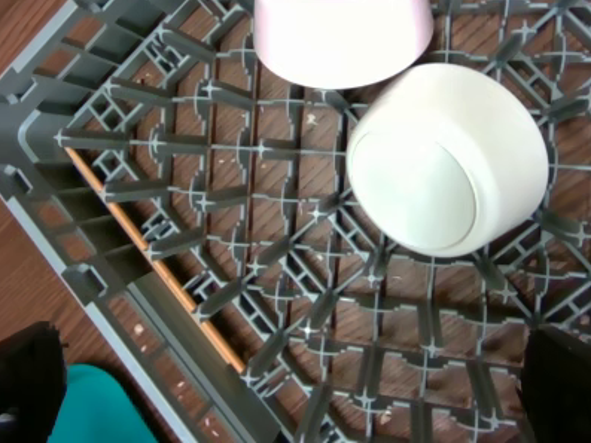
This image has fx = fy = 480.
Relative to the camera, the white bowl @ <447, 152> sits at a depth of 24.8 cm.
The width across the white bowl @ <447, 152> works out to 10.7 cm.
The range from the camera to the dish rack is 38.5 cm.
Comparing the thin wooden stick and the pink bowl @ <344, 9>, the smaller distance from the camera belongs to the pink bowl.
